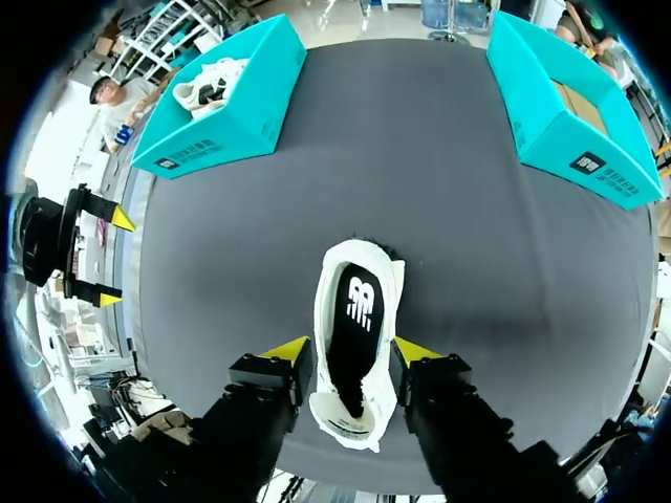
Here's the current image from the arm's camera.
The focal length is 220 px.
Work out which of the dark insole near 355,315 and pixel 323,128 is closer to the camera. the dark insole near 355,315
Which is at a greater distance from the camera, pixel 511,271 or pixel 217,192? pixel 217,192
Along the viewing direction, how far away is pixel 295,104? ~33.0 centimetres
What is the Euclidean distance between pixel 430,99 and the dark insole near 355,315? ~35.1 centimetres
